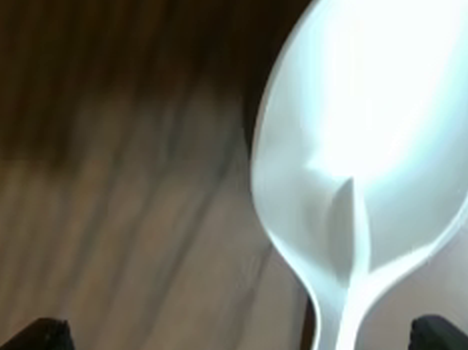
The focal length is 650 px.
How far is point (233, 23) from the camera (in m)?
0.105
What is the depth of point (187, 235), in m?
0.121
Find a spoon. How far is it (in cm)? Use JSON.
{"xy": [377, 133], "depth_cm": 10.8}
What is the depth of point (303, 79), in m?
0.103
